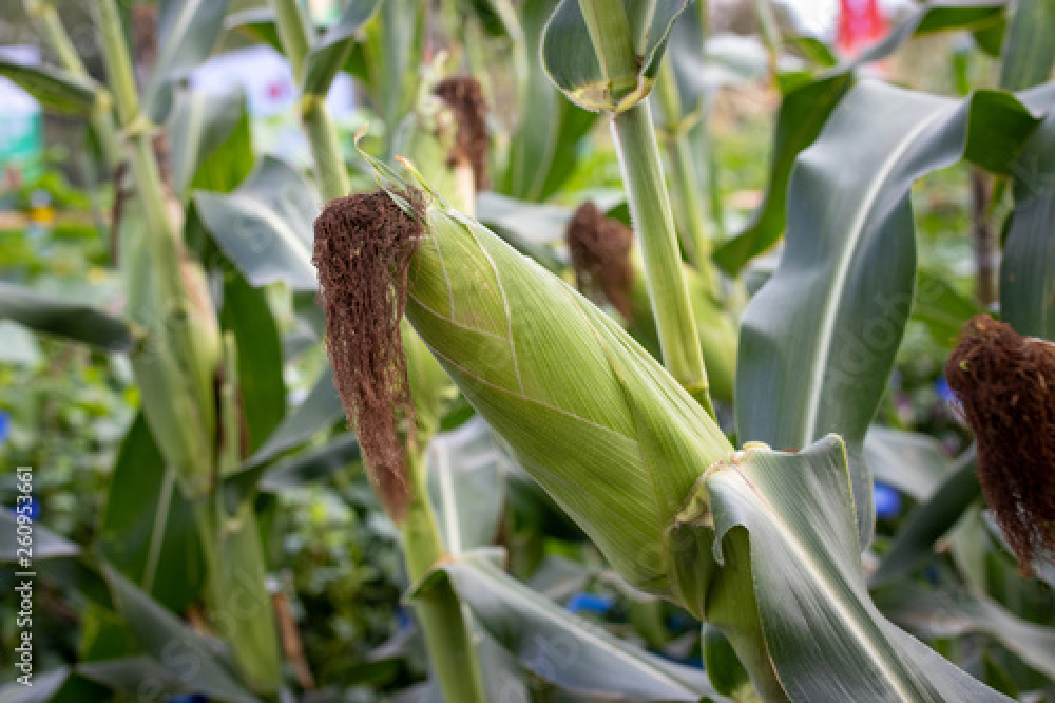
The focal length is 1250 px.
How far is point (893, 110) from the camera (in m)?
0.728
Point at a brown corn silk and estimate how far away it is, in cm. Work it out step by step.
Pixel: (372, 326)
Endpoints: (359, 195), (393, 516)
Apparent size = √((393 − 359)² + (516 − 195)²) = 323 px
Physical size ≈ 13.3 cm
Distance from the camera = focal length × physical size ÷ apparent size = 1250 × 13.3 ÷ 323 = 51.5 cm
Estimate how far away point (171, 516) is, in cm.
99.4
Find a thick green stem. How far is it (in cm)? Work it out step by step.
Pixel: (661, 250)
Endpoints: (627, 110), (712, 414)
Apparent size = √((712 − 627)² + (414 − 110)²) = 316 px
Physical size ≈ 14.2 cm
Distance from the camera = focal length × physical size ÷ apparent size = 1250 × 14.2 ÷ 316 = 56.2 cm
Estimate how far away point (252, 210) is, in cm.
82.3
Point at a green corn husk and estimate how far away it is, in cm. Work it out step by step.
Pixel: (562, 391)
Endpoints: (393, 184), (667, 594)
Apparent size = √((667 − 393)² + (594 − 184)²) = 493 px
Physical size ≈ 20.6 cm
Distance from the camera = focal length × physical size ÷ apparent size = 1250 × 20.6 ÷ 493 = 52.2 cm
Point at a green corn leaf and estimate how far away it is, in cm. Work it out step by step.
Pixel: (855, 264)
Endpoints: (775, 446), (927, 96)
Apparent size = √((927 − 775)² + (446 − 96)²) = 382 px
Physical size ≈ 20.3 cm
Distance from the camera = focal length × physical size ÷ apparent size = 1250 × 20.3 ÷ 382 = 66.4 cm
